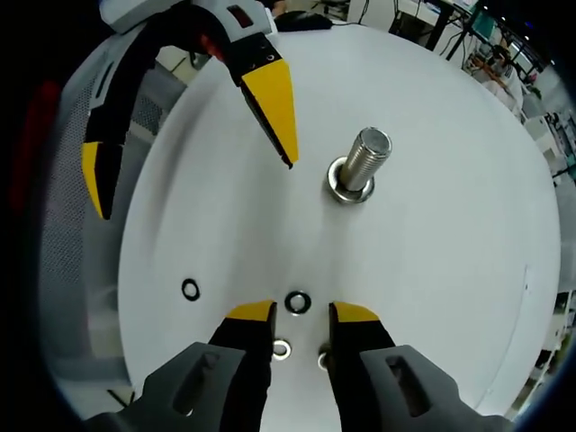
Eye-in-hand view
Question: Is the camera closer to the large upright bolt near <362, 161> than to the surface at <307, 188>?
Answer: yes

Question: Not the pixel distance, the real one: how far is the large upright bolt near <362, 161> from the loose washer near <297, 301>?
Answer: 10.4 cm

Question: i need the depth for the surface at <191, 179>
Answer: 15.4 cm

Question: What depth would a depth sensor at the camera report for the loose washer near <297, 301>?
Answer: 13.2 cm

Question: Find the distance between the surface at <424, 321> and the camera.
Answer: 12.4 cm

